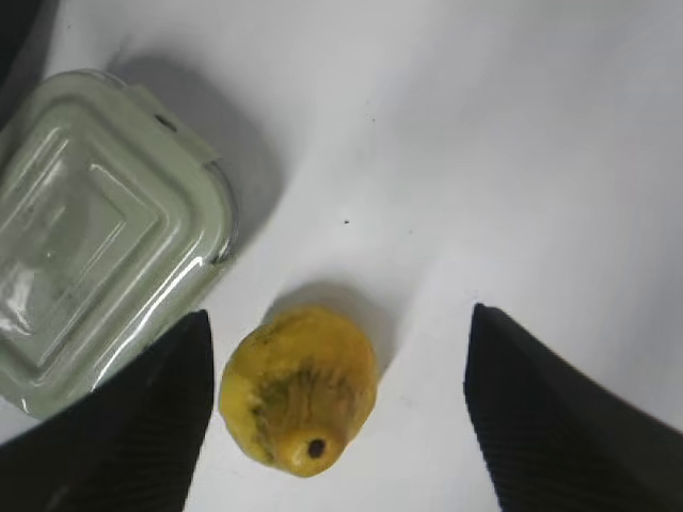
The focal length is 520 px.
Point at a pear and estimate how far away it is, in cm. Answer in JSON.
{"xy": [301, 389], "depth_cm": 20.3}
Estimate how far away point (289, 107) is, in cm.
26.0
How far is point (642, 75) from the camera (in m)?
0.23
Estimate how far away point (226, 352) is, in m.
0.28
